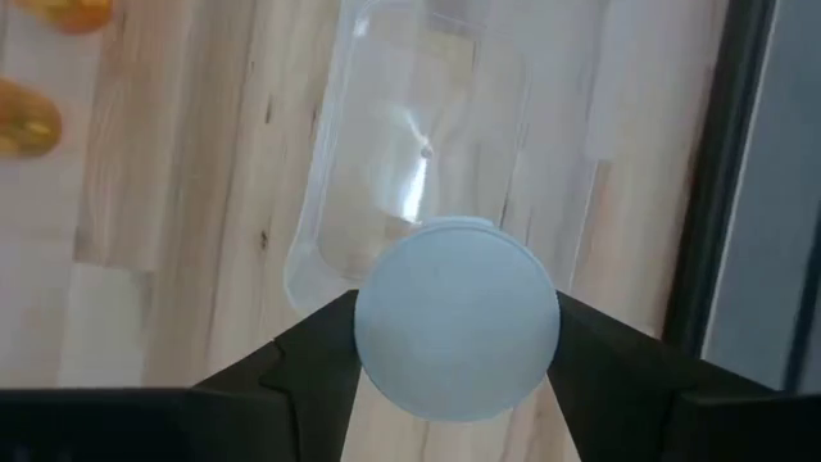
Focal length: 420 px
[request] To put the bottle at pixel [30, 114] dead centre, is aiming the camera a bit more to the right the correct fix?
[reply] No.
[request] If paint floods the photo upward from the bottom, does the bottle at pixel [30, 114] stay clear of it longer than the white cap at pixel [457, 318]?
[reply] Yes.
[request] Does the bottle at pixel [30, 114] fall inside the left half of the frame?
[reply] Yes.
[request] Measuring in pixels up from the bottom edge of the photo, is the white cap at pixel [457, 318] at a lesser height than the bottle at pixel [30, 114]?
[reply] Yes.
